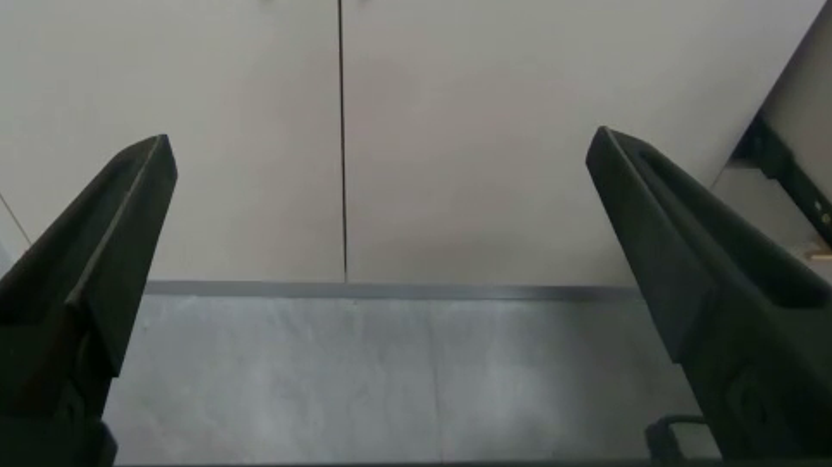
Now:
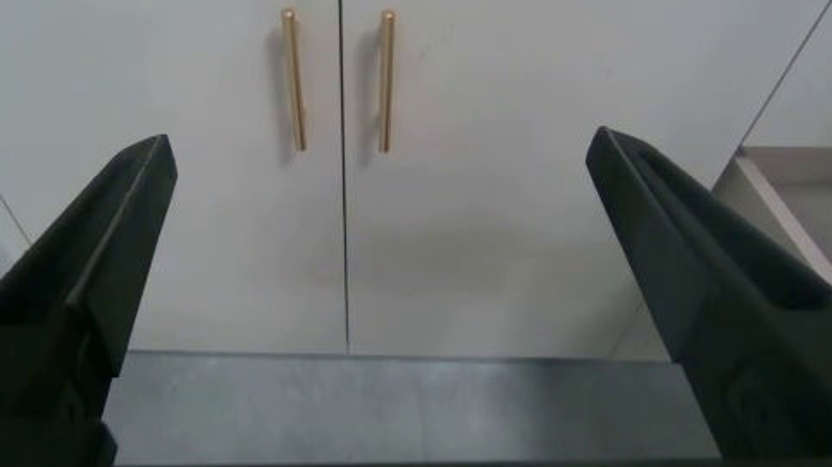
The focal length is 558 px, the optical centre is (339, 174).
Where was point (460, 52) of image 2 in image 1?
out of view
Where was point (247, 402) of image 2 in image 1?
[229, 345]
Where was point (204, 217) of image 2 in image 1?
[167, 83]
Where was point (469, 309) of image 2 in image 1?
[490, 218]
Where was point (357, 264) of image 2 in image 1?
[357, 152]
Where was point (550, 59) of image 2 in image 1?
out of view
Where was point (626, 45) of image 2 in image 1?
out of view
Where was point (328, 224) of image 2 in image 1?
[321, 92]
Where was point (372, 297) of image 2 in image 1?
[376, 201]
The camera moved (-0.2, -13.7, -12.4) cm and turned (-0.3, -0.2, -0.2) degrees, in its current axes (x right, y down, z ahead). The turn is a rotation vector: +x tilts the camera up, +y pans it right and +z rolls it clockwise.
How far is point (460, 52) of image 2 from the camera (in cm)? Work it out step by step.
Match in image 1: out of view, so can't triangulate
Depth by eye ~ 47.7 cm
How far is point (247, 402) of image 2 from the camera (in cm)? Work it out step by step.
Match in image 1: (229, 345)
Lens distortion: small
Without the rotation = (229, 345) rotated by (0.3, 0.2, 0.2) degrees = (231, 341)
Disparity in y = 341 - 402 = -61 px
Pixels from centre = 341 - 174 = 167 px
Depth = (focal length * move down - pixels from centre * move ahead) / disparity = (558 * (-13.7) - 167 * (-12.4)) / (-61) = (-7644.6 - (-2070.8)) / (-61) = -5573.8 / (-61) = 91.4 cm
